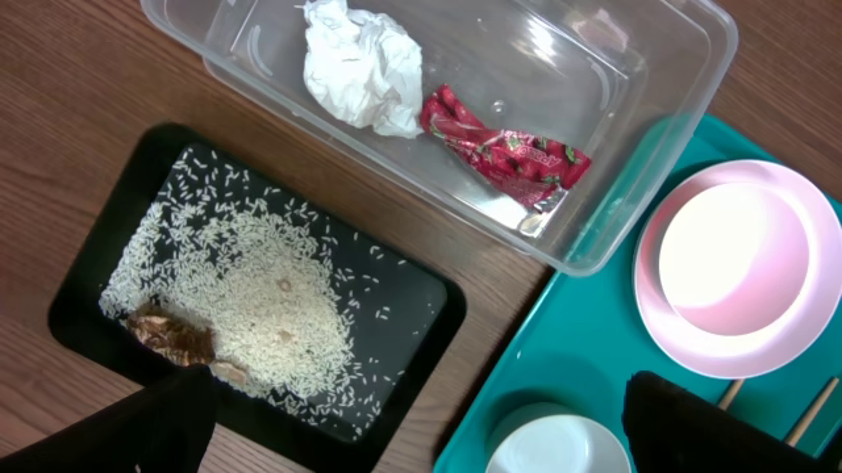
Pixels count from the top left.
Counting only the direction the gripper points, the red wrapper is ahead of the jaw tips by 23.3 cm.
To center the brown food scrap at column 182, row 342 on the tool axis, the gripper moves 18.5 cm to the left and 14.5 cm down.
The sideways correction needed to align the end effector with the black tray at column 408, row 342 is 1.1 cm to the left.
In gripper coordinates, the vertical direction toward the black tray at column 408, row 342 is down.
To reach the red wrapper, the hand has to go right.
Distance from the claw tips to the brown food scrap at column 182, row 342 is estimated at 30.1 cm.
